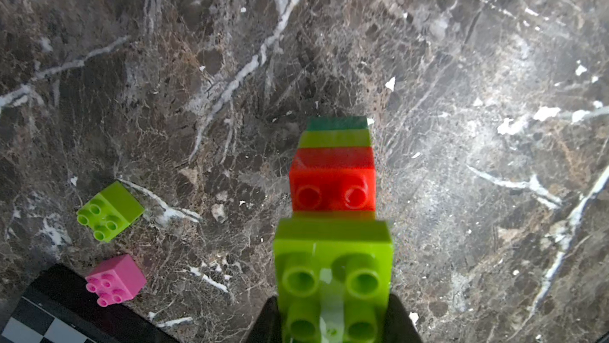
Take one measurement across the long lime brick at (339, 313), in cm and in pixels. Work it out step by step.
Actual size ≈ 3.0 cm
Edge pixels: (280, 312), (385, 315)
Size in the image = √((385 − 280)² + (315 − 312)²) = 105 px
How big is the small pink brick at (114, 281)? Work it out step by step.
Actual size ≈ 3.9 cm
Edge pixels: (101, 262), (128, 300)
Size in the image = √((128 − 101)² + (300 − 262)²) = 47 px
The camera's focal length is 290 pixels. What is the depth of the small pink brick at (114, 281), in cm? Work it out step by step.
Distance from the camera = focal length × actual size ÷ size in the image = 290 × 3.9 ÷ 47 = 24.1 cm
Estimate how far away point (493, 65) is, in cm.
17.5
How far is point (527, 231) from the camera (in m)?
0.213
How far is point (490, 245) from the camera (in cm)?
21.9
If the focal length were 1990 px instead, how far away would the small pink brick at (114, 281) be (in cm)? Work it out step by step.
Distance from the camera = focal length × actual size ÷ size in the image = 1990 × 3.9 ÷ 47 = 165.1 cm
